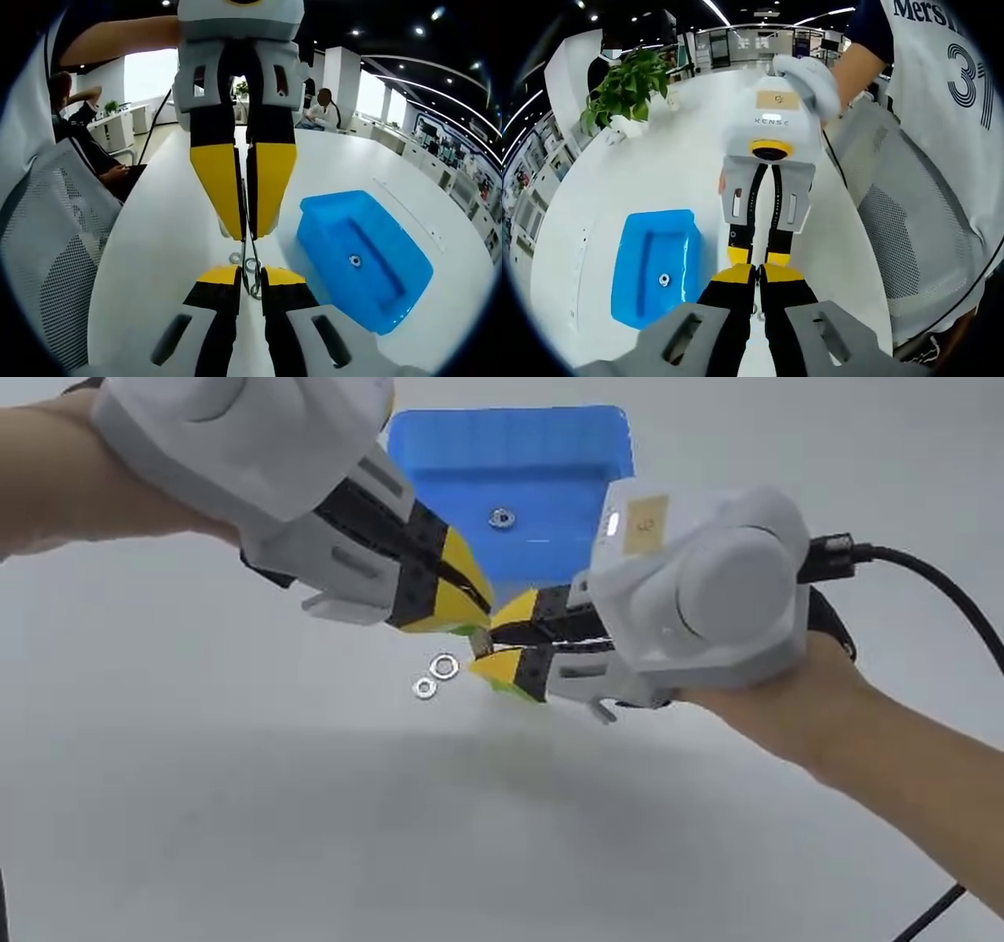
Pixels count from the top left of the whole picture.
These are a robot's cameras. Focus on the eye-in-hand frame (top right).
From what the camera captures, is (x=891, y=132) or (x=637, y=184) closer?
(x=891, y=132)

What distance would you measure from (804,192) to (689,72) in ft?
6.37

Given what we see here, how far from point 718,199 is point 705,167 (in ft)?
0.32

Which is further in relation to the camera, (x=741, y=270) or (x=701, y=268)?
(x=701, y=268)

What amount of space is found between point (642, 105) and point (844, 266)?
669 mm

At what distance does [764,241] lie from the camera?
0.764 feet

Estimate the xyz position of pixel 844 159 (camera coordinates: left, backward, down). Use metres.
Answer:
(-0.205, -0.338, -0.069)

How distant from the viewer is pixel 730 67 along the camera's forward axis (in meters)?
4.79

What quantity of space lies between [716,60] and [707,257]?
698.9 cm

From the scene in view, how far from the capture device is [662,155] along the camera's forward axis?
0.40 meters

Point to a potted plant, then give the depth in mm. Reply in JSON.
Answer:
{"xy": [632, 83], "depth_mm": 308}

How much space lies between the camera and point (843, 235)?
22.9 centimetres

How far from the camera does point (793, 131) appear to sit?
0.291 ft

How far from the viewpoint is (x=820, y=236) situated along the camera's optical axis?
23.2 cm

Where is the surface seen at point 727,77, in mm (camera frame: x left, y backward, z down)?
(216, -1055, -855)

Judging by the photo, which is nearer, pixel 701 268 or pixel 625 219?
pixel 701 268

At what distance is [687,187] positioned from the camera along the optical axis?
1.018ft

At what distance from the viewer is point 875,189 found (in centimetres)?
26.6
